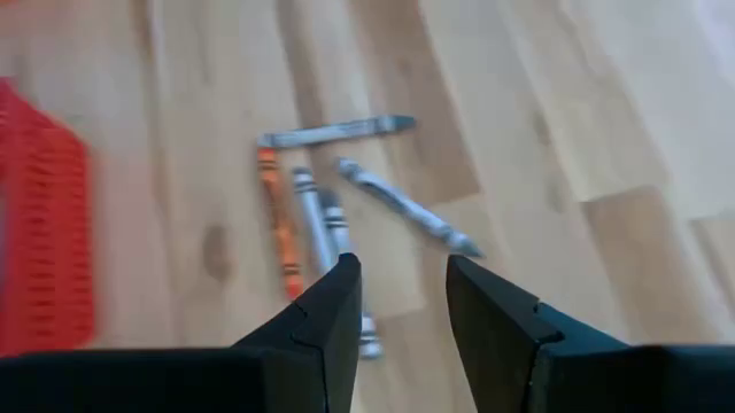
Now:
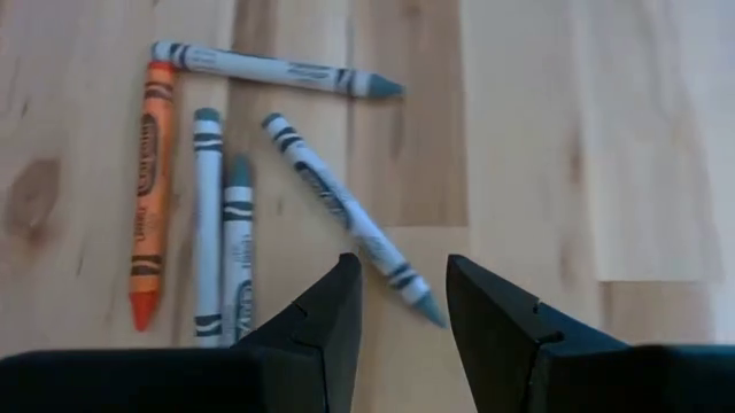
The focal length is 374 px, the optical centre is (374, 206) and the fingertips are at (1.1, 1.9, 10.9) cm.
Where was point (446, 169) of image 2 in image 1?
[456, 159]
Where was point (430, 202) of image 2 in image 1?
[452, 183]
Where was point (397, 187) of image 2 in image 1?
[428, 179]
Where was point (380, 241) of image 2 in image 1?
[427, 216]
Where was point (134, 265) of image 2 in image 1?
[284, 270]
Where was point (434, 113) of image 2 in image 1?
[438, 126]
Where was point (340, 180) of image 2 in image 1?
[390, 186]
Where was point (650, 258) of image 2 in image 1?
[613, 177]
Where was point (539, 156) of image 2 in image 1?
[515, 134]
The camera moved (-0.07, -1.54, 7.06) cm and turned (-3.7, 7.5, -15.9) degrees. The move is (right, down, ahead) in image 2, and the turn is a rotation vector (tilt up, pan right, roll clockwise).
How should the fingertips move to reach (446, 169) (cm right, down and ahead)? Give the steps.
Same point in image 1: (456, 159)
Lens distortion: small
With the camera's turn undone = (456, 159) rotated by (3.7, -7.5, 15.9) degrees = (420, 153)
Shift in x = 420 − 446 = -26 px
Pixels from centre = 420 − 374 = 46 px
Depth = (focal length × move right − pixels from centre × move ahead) ÷ shift = (374 × (-0.07) − 46 × 7.06) ÷ (-26) = (-26.18 − 324.76) ÷ (-26) = -350.94 ÷ (-26) = 13.5 cm
Right of the camera = (x − centre x) × depth ÷ focal length = (446 − 374) × 13.5 ÷ 374 = 2.6 cm
Down from the camera = (y − centre y) × depth ÷ focal length = (169 − 206) × 13.5 ÷ 374 = -1.3 cm
From the fingertips = (right, down, depth) − fingertips = (2.6, -1.3, 13.5) − (1.1, 1.9, 10.9) = (1.5, -3.2, 2.6) cm
Is that point where the fingertips would close? no
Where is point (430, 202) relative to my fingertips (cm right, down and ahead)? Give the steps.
Same point in image 1: (452, 183)
Lens distortion: small
With the camera's turn undone = (452, 183) rotated by (3.7, -7.5, 15.9) degrees = (409, 175)
Shift in y = 175 − 202 = -27 px
Pixels from centre = 175 − 206 = -31 px
Depth = (focal length × move down − pixels from centre × move ahead) ÷ shift = (374 × (-1.54) − (-31) × 7.06) ÷ (-27) = (-575.96 − (-218.86)) ÷ (-27) = -357.1 ÷ (-27) = 13.2 cm
Right of the camera = (x − centre x) × depth ÷ focal length = (430 − 374) × 13.2 ÷ 374 = 2.0 cm
Down from the camera = (y − centre y) × depth ÷ focal length = (202 − 206) × 13.2 ÷ 374 = -0.1 cm
From the fingertips = (right, down, depth) − fingertips = (2.0, -0.1, 13.2) − (1.1, 1.9, 10.9) = (0.9, -2.0, 2.3) cm
Is that point where the fingertips would close? no
